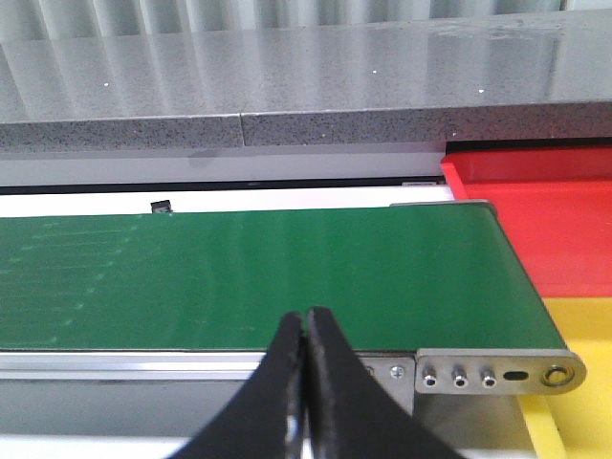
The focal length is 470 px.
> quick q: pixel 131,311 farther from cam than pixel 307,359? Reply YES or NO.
YES
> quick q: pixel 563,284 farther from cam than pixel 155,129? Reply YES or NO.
NO
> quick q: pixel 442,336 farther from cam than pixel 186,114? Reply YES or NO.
NO
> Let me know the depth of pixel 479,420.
about 27.4cm
